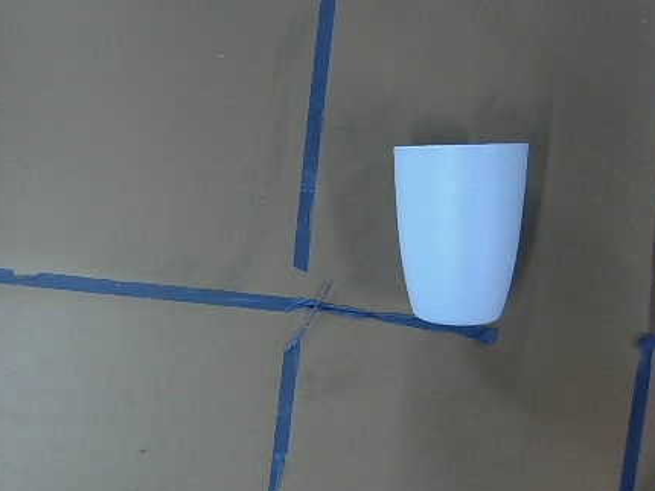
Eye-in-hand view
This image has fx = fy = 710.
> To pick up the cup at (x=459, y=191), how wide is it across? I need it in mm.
68
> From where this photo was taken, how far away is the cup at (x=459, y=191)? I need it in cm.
39.9
